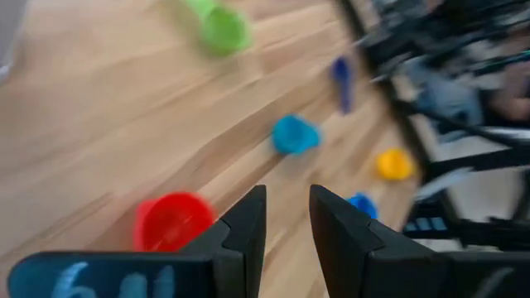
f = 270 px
How far should you strafe to line up with the red cup at pixel (170, 223), in centimeters?

11.5 to the left

